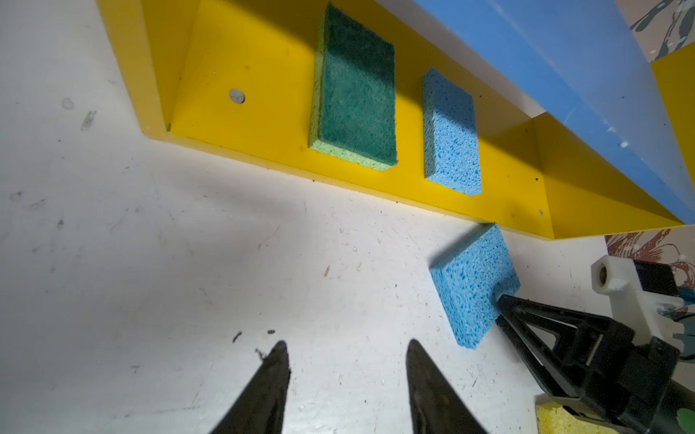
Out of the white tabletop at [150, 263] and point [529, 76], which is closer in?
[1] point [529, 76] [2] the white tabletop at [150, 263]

1

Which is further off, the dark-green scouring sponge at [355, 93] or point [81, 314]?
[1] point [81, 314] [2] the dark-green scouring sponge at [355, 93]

2

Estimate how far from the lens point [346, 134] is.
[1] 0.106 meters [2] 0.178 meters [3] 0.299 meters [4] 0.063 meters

2

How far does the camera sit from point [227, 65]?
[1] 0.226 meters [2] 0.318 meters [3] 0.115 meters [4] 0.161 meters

4

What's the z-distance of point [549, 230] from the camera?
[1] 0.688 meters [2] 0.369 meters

2

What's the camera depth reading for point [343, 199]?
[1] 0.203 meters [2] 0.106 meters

1

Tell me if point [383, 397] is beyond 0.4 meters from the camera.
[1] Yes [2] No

2

